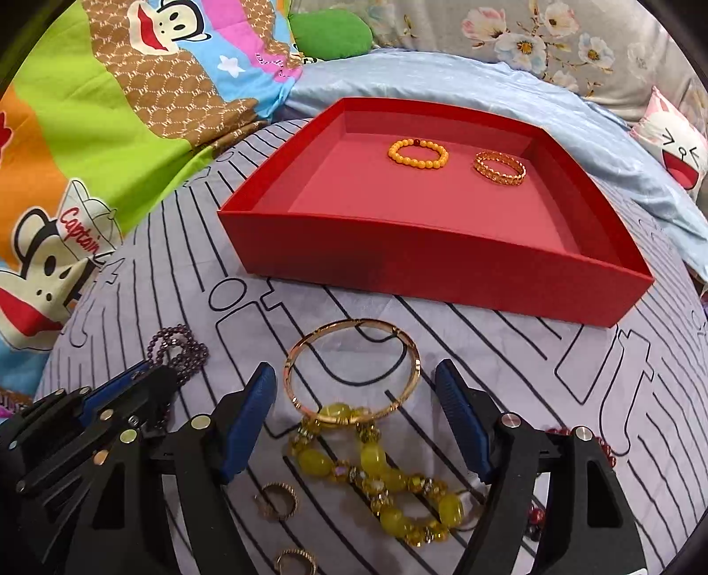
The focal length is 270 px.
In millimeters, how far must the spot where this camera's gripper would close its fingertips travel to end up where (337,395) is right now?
16

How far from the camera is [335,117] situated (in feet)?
0.807

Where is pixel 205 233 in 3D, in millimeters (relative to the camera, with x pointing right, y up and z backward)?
(-120, 51, -192)

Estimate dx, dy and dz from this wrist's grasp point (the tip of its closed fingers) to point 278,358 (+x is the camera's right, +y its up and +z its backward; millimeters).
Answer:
(-39, 6, 0)

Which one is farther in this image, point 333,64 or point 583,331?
point 333,64

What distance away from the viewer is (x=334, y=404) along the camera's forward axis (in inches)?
4.37

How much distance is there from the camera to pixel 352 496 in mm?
91

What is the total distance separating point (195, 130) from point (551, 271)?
41.0cm

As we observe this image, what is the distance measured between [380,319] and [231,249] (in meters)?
0.117

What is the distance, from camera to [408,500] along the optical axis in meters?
0.088

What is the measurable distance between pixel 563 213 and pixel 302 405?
252 mm

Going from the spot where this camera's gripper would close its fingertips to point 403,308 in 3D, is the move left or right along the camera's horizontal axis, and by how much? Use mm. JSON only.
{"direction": "right", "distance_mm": 24}

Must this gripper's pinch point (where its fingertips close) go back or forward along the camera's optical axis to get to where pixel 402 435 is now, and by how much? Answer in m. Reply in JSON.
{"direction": "back", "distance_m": 0.024}

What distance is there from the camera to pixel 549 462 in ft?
0.187

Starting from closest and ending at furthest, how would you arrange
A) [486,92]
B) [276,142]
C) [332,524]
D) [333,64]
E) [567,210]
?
1. [332,524]
2. [567,210]
3. [276,142]
4. [486,92]
5. [333,64]

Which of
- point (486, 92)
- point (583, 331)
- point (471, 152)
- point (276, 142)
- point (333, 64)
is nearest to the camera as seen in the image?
point (583, 331)

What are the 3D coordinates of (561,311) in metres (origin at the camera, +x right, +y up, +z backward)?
(0.114, -0.007, -0.120)

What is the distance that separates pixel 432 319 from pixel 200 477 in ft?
0.399

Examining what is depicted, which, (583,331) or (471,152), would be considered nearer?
(583,331)

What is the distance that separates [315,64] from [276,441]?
3.004 feet

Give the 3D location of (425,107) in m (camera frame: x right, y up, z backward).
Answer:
(0.078, 0.210, -0.243)

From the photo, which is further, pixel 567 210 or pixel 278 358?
pixel 567 210

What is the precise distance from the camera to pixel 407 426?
107 millimetres

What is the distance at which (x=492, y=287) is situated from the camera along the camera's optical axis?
0.121 m

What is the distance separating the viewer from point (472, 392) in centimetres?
8.8

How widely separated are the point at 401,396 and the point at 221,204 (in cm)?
21.4

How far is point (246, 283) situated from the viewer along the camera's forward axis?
159 millimetres
